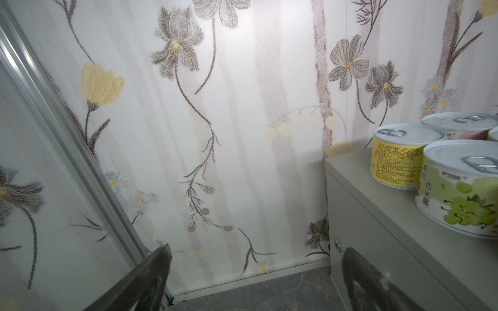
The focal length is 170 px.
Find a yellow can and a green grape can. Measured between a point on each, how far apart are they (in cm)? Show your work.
Yellow can: at (400, 140), depth ~ 22.1 cm
Green grape can: at (457, 192), depth ~ 15.9 cm
Offset across the image ~ 4.9 cm
Depth offset = 22.1 - 15.9 = 6.2 cm
Straight-line distance = sqrt(offset across the image**2 + depth offset**2) = sqrt(4.9**2 + 6.2**2) = 7.9 cm
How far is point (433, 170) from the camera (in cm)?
17.4
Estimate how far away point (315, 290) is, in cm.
46.5
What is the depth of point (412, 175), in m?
0.219
